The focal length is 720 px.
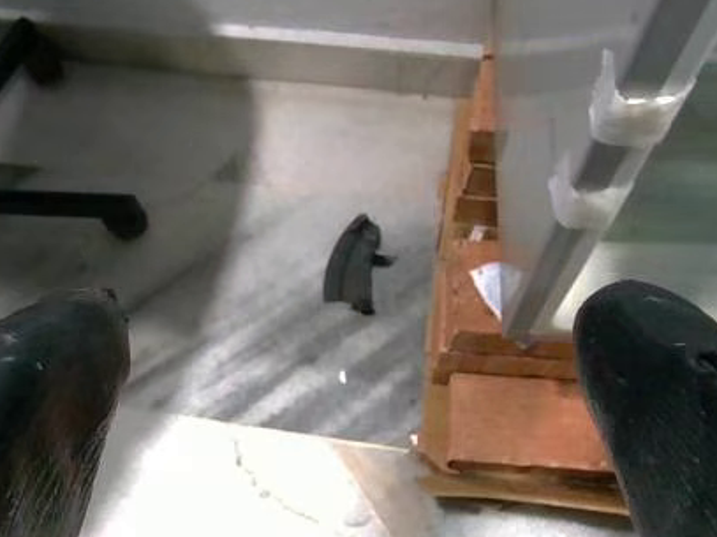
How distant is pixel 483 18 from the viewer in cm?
87.6

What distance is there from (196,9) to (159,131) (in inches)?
6.56

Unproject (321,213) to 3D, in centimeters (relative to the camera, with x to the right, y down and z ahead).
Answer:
(-4.8, -6.9, 91.4)

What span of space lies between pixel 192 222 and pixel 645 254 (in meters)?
0.544

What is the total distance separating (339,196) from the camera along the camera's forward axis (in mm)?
924

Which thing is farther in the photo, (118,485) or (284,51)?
(284,51)

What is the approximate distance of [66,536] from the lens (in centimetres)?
7.9

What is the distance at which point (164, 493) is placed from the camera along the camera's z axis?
2.517 ft

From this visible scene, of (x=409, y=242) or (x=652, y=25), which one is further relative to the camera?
(x=409, y=242)

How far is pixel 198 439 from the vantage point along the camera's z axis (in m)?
0.796

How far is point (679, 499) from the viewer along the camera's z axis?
76 mm

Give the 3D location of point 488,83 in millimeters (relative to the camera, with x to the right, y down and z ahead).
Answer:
(134, -192, 761)

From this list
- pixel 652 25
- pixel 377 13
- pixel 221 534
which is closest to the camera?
pixel 652 25

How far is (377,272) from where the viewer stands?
0.881 m

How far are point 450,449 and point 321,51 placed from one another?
1.746 feet

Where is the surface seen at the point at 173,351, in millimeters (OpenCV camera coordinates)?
(-221, 99, 843)

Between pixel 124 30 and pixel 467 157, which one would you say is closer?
pixel 467 157

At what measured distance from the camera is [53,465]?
0.237 ft

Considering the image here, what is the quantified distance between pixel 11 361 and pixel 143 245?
867mm

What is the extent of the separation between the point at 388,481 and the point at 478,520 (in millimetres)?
100

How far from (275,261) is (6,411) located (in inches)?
32.61

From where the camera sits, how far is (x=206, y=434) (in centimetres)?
79.8

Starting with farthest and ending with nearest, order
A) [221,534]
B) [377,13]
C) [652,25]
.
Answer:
[377,13], [221,534], [652,25]
